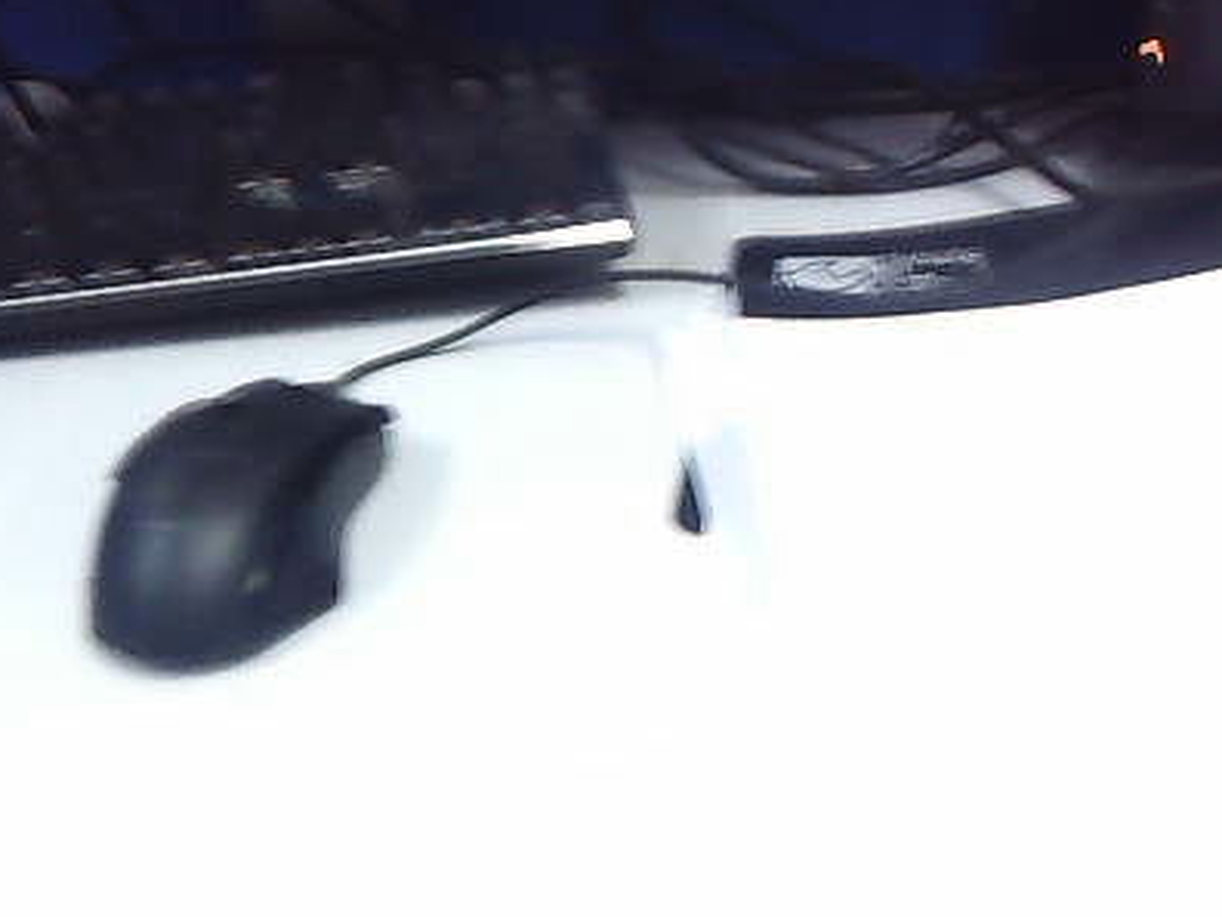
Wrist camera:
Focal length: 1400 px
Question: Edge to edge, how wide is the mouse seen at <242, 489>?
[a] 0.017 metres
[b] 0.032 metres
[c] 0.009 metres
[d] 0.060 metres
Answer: d

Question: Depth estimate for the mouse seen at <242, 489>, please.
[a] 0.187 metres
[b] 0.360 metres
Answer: b

